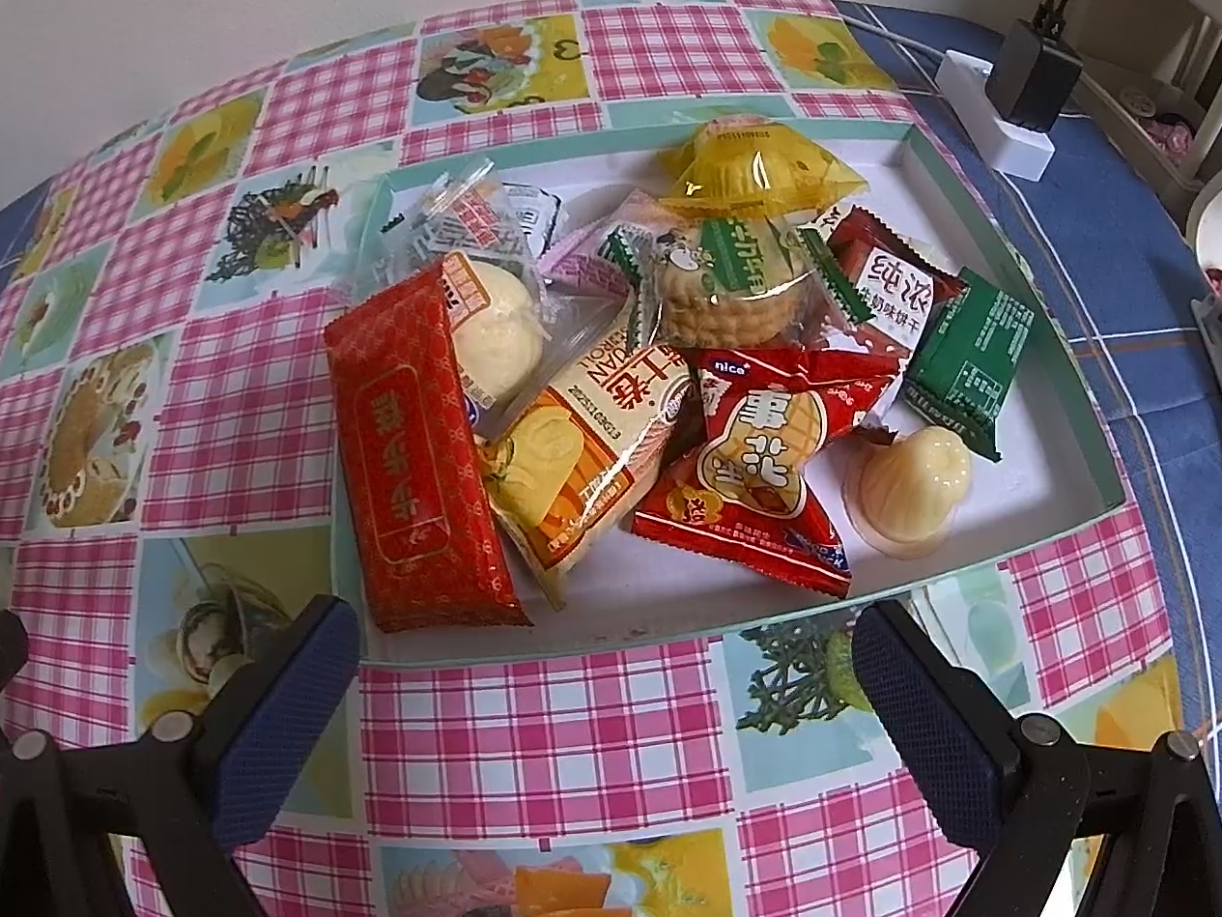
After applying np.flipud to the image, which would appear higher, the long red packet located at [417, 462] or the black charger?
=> The long red packet
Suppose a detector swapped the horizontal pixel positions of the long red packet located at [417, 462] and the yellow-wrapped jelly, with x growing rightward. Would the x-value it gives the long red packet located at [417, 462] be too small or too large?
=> Too large
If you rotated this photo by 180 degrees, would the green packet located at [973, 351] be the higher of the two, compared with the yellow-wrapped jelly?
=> Yes
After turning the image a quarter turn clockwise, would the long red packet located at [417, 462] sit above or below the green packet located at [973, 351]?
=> Above
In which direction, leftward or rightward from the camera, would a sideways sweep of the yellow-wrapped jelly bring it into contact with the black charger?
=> Rightward
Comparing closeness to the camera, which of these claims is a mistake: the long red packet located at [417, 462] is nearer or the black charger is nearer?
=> The black charger is nearer
